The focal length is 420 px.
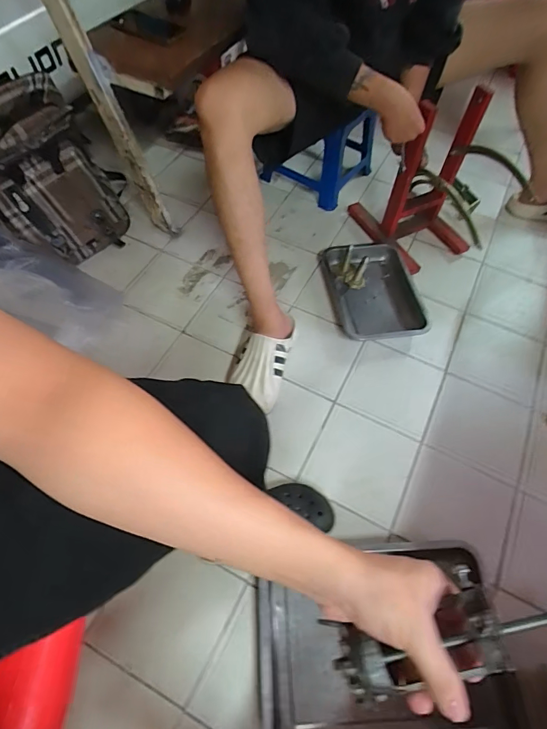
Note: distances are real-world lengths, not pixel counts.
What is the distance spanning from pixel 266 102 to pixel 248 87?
4.6 centimetres

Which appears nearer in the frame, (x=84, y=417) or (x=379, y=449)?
(x=84, y=417)

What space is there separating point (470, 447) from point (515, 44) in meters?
0.814

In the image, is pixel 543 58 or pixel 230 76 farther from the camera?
pixel 543 58

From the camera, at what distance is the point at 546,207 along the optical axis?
1.129m

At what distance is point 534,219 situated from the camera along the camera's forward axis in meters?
1.162

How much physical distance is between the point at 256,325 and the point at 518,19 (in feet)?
2.718

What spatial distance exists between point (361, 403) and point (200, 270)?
20.94 inches

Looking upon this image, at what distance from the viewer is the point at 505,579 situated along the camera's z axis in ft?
2.412

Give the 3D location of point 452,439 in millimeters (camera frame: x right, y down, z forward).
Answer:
(370, 156, 870)

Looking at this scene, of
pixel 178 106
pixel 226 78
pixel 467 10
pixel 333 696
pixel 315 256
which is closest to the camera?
pixel 333 696

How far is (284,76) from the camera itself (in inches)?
31.97

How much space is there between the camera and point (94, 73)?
2.713ft

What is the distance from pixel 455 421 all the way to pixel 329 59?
73.3cm

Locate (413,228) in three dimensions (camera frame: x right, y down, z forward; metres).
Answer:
(0.376, -0.367, 1.133)

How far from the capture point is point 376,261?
1082 mm

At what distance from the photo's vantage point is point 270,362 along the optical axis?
0.854m

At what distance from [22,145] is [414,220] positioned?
2.985 ft

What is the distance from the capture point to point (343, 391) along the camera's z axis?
0.911m

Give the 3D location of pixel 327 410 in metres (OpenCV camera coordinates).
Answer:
(0.116, 0.099, 0.902)

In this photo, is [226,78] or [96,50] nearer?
[226,78]

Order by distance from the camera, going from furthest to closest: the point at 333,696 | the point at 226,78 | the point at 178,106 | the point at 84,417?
the point at 178,106
the point at 226,78
the point at 333,696
the point at 84,417

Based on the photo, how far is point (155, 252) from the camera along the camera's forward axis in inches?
43.65
